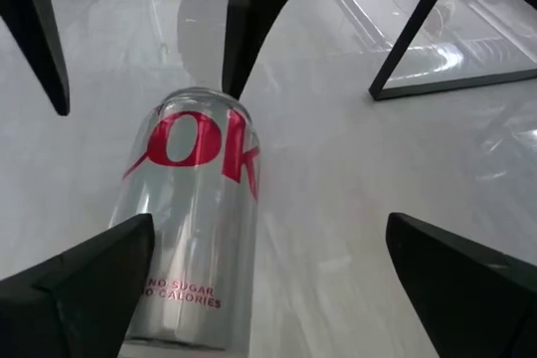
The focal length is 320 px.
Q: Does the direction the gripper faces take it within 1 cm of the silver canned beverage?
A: no
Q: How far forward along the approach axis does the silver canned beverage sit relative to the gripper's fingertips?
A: 1.6 cm
